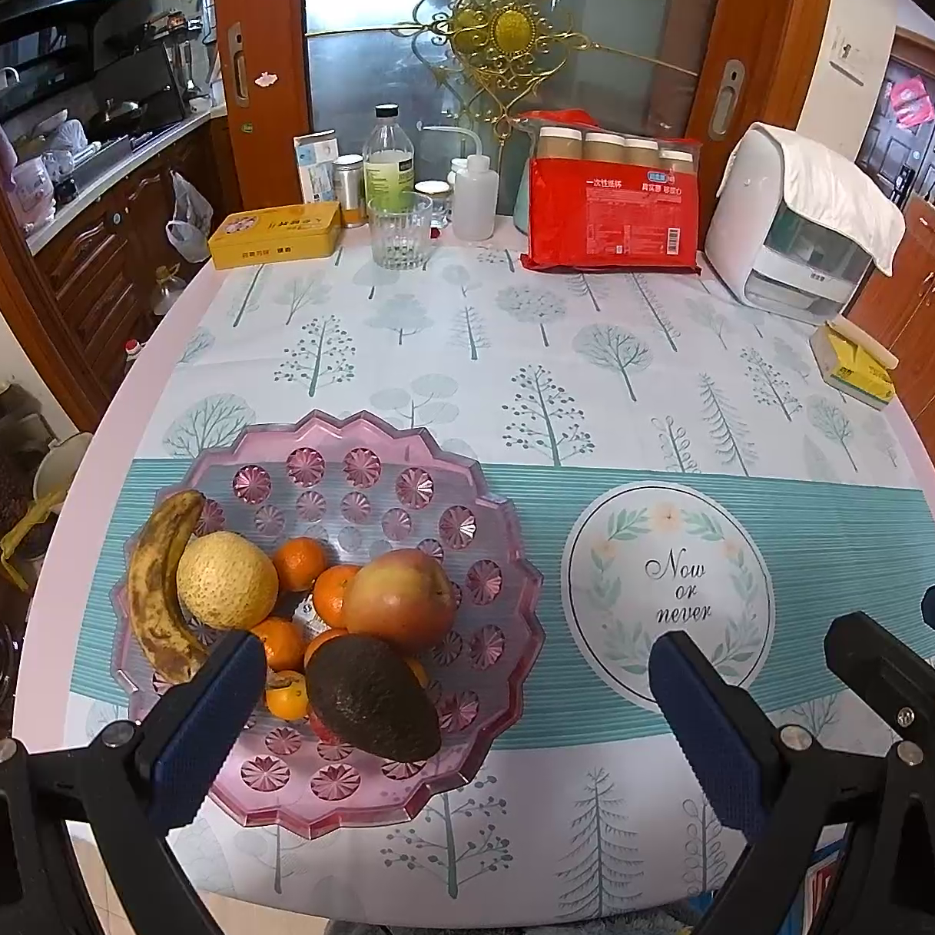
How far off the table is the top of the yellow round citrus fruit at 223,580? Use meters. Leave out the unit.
0.089
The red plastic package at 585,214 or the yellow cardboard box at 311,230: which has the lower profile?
yellow cardboard box
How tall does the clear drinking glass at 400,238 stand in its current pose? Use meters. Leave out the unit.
0.069
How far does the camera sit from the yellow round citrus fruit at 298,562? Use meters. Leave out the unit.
0.307
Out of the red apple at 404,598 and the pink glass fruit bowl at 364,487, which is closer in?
red apple
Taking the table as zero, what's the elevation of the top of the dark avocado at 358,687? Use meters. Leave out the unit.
0.095
